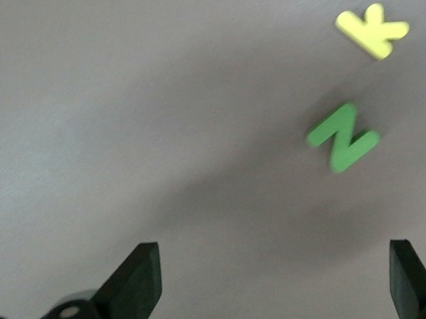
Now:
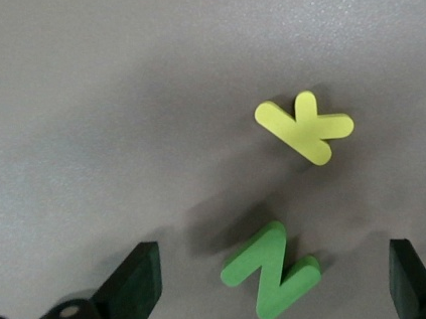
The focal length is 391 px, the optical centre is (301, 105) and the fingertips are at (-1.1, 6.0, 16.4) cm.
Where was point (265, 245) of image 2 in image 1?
[339, 117]
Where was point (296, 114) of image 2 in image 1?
[367, 20]
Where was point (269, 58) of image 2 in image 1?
out of view
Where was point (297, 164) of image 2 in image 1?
[364, 60]
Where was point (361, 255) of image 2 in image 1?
[409, 127]
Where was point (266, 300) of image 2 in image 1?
[338, 156]
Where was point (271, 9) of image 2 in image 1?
out of view
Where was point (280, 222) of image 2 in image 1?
[351, 101]
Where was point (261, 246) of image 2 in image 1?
[336, 117]
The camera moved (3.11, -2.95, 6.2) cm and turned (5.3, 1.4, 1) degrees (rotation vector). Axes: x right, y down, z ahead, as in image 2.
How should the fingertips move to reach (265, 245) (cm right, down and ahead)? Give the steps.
Match in image 1: (339, 117)
Lens distortion: small
With the camera's turn undone = (339, 117) rotated by (-5.3, -1.4, -1) degrees = (330, 153)
Shift in y = 153 - 245 = -92 px
Pixels from centre = 153 - 105 = 48 px
Depth = (focal length * move down - pixels from centre * move ahead) / shift = (391 * (-2.95) - 48 * 6.2) / (-92) = (-1153.45 - 297.6) / (-92) = -1451.05 / (-92) = 15.8 cm
Right of the camera = (x - centre x) * depth / focal length = (265 - 301) * 15.8 / 391 = -1.5 cm
Down from the camera = (y - centre y) * depth / focal length = (245 - 105) * 15.8 / 391 = 5.7 cm
From the fingertips = (right, down, depth) - fingertips = (-1.5, 5.7, 15.8) - (-1.1, 6.0, 16.4) = (-0.4, -0.3, -0.6) cm
Between the fingers? yes
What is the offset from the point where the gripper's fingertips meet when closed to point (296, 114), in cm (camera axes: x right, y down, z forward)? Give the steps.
Match in image 1: (367, 20)
Lens distortion: small
With the camera's turn undone = (367, 20) rotated by (-5.3, -1.4, -1) degrees = (355, 56)
Shift in x = 355 - 296 = 59 px
Pixels from centre = 355 - 301 = 54 px
Depth = (focal length * move right - pixels from centre * move ahead) / shift = (391 * 3.11 - 54 * 6.2) / 59 = (1216.01 - 334.8) / 59 = 881.21 / 59 = 14.9 cm
Right of the camera = (x - centre x) * depth / focal length = (296 - 301) * 14.9 / 391 = -0.2 cm
Down from the camera = (y - centre y) * depth / focal length = (114 - 105) * 14.9 / 391 = 0.3 cm
From the fingertips = (right, down, depth) - fingertips = (-0.2, 0.3, 14.9) - (-1.1, 6.0, 16.4) = (0.9, -5.7, -1.5) cm
Between the fingers? no
